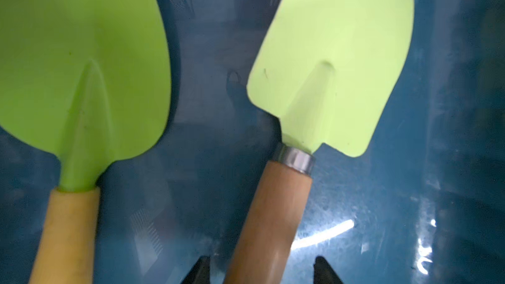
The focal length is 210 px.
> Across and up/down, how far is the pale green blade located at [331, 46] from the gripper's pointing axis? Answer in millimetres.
right 29, up 78
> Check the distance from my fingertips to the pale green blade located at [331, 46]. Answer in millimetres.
89
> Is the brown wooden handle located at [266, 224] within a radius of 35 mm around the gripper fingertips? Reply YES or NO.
YES.
